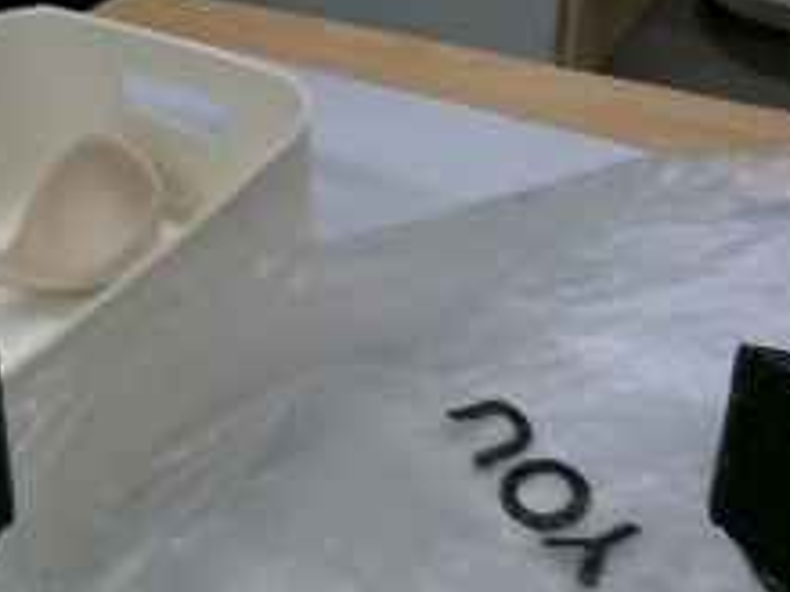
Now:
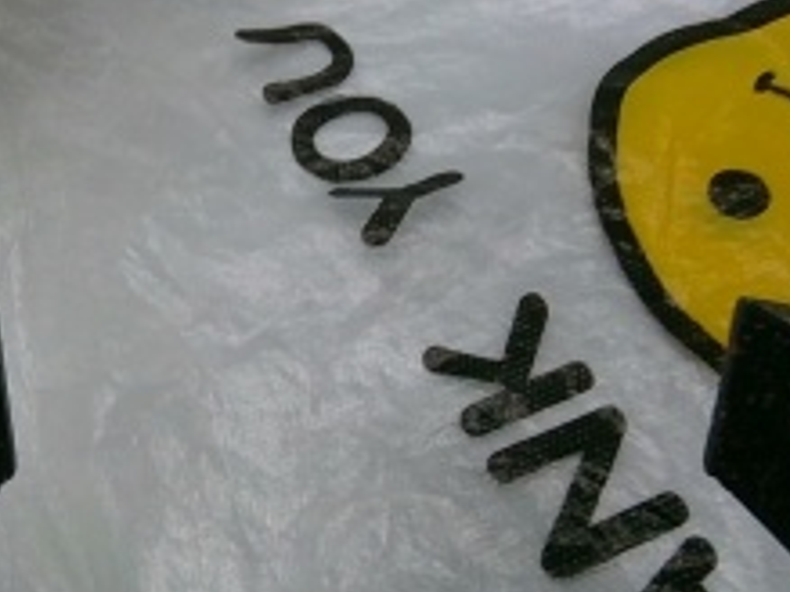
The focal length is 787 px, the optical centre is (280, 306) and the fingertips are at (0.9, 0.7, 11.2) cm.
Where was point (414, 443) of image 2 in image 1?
out of view
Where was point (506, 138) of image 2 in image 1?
[661, 494]
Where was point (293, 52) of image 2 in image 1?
[487, 424]
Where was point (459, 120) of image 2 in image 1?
[623, 479]
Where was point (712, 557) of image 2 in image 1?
out of view
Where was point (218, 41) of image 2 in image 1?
[431, 419]
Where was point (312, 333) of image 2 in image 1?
out of view
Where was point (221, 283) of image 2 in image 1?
out of view
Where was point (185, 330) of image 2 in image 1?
out of view
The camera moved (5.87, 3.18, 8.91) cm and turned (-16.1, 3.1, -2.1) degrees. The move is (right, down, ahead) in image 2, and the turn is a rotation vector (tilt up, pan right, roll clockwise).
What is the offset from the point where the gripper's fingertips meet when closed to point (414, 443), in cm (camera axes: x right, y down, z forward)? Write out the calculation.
In image 1: out of view, so can't triangulate
Depth ~ 14.7 cm
Right of the camera = (x - centre x) * depth / focal length = (414 - 280) * 14.7 / 787 = 2.5 cm
Down from the camera = (y - centre y) * depth / focal length = (443 - 306) * 14.7 / 787 = 2.6 cm
From the fingertips = (right, down, depth) - fingertips = (2.5, 2.6, 14.7) - (0.9, 0.7, 11.2) = (1.6, 1.9, 3.5) cm
Between the fingers? no
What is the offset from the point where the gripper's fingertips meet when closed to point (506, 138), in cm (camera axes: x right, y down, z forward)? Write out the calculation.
In image 1: (661, 494)
Lens distortion: small
Without the rotation = (661, 494) rotated by (16.1, -3.1, 2.1) degrees = (597, 280)
Disparity in y = 280 - 138 = 142 px
Pixels from centre = 280 - 306 = -26 px
Depth = (focal length * move down - pixels from centre * move ahead) / disparity = (787 * 3.18 - (-26) * 8.91) / 142 = (2502.66 - (-231.66)) / 142 = 2734.32 / 142 = 19.3 cm
Right of the camera = (x - centre x) * depth / focal length = (506 - 280) * 19.3 / 787 = 5.5 cm
Down from the camera = (y - centre y) * depth / focal length = (138 - 306) * 19.3 / 787 = -4.1 cm
From the fingertips = (right, down, depth) - fingertips = (5.5, -4.1, 19.3) - (0.9, 0.7, 11.2) = (4.6, -4.8, 8.1) cm
Between the fingers? no
